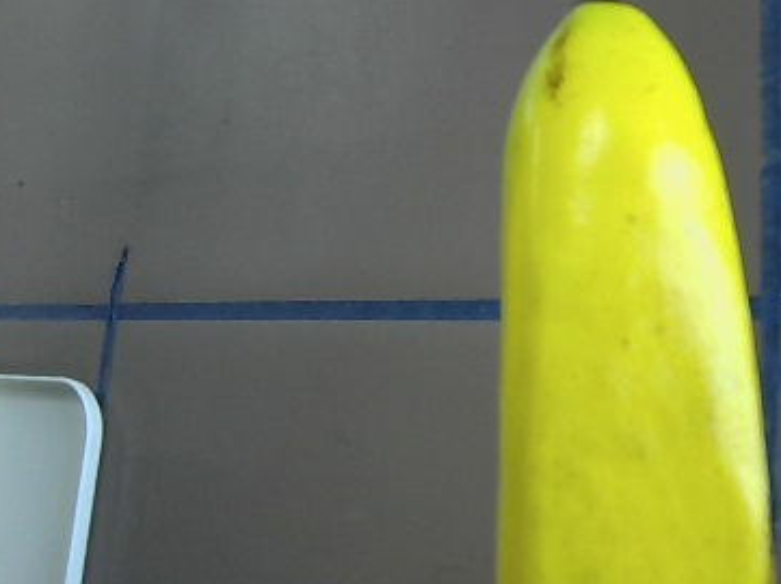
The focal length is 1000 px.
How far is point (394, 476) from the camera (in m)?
0.47
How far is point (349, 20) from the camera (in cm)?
54.2
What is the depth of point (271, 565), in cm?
49.4
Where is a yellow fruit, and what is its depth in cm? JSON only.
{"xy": [637, 548], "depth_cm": 11.7}
